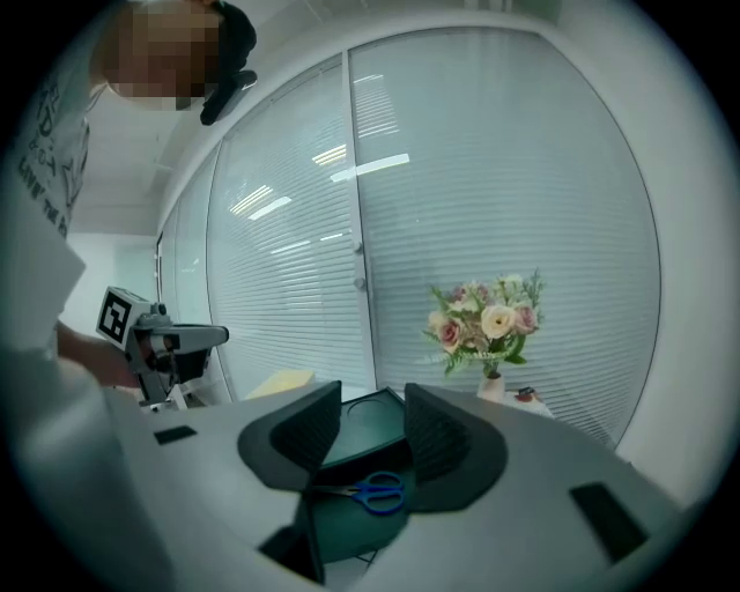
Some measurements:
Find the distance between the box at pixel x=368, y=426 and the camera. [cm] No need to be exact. Its depth is about 27cm.
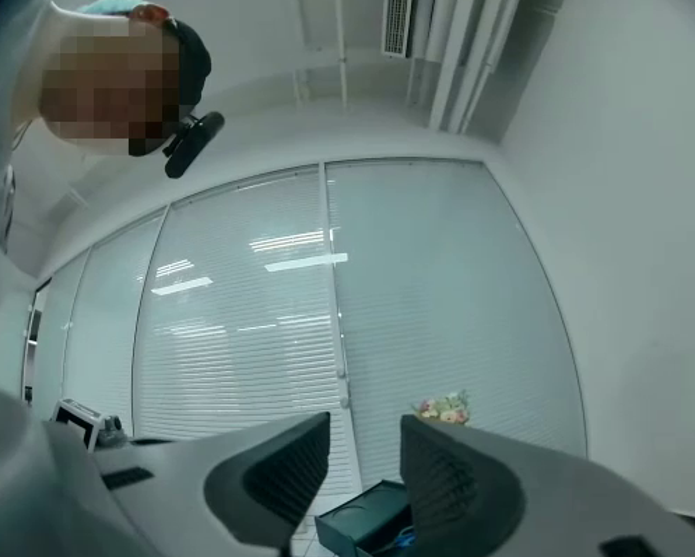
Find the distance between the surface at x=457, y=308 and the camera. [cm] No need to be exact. Its depth is about 81cm.
